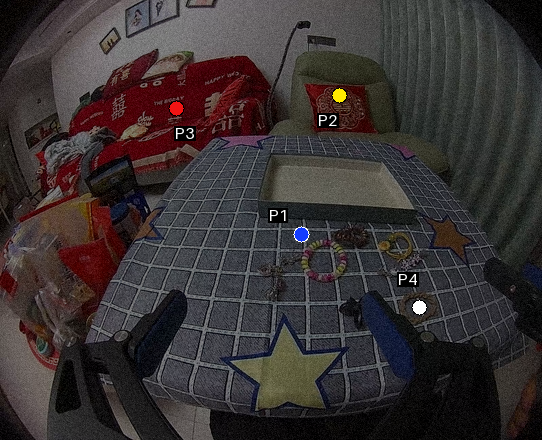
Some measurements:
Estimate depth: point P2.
Around 1.064 m.

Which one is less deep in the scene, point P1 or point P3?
Point P1.

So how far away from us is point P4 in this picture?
Around 0.217 m.

